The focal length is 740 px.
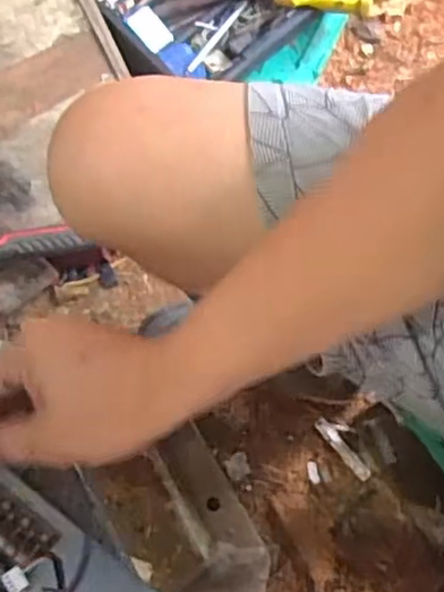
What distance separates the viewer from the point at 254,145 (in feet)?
1.297

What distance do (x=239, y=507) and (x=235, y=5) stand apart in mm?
564

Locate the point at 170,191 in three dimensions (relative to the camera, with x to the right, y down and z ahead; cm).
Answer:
(-2.7, -5.7, 39.7)

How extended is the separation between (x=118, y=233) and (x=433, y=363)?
0.198m

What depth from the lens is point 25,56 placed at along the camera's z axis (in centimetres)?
67.9

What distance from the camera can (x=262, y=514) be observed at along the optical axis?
2.705 ft

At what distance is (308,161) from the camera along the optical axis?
39.1 cm

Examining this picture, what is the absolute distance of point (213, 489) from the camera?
0.805m

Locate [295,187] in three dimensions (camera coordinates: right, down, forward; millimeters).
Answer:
(39, -58, 390)

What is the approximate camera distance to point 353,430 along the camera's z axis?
32.53 inches

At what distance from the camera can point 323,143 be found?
0.391 metres

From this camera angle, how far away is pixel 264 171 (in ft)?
1.292

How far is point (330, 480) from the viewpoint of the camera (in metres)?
0.814

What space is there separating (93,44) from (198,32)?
0.631 feet

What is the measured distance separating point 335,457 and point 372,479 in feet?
0.146

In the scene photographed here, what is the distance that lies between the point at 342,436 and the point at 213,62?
0.448m

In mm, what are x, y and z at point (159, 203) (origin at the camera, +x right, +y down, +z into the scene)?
(-33, -51, 398)
